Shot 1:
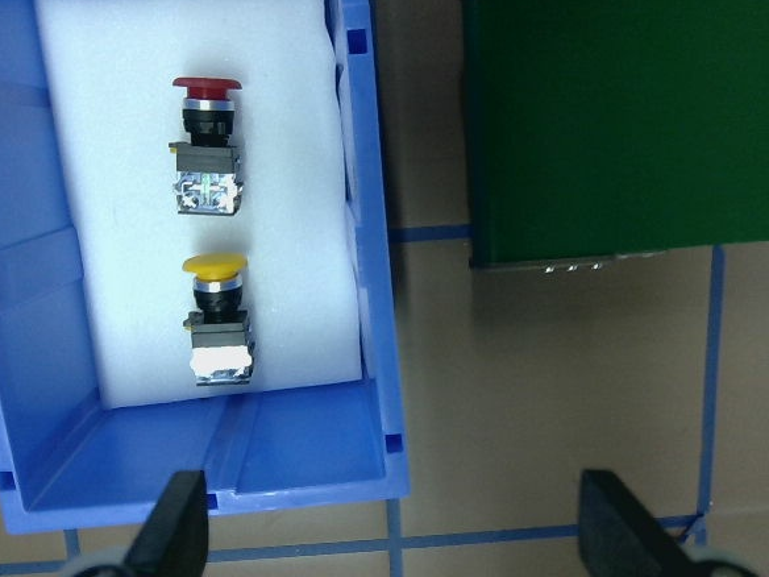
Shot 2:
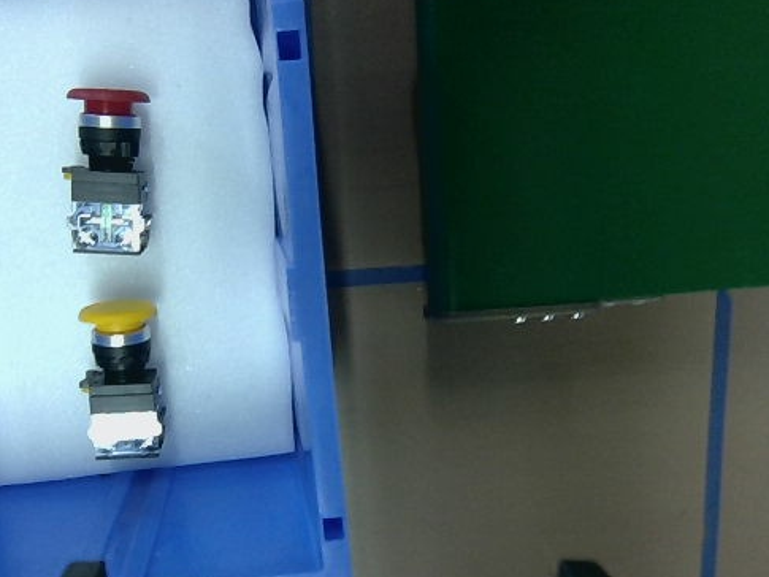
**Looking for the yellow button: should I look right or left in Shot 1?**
Left

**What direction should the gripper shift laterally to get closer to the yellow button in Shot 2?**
Left

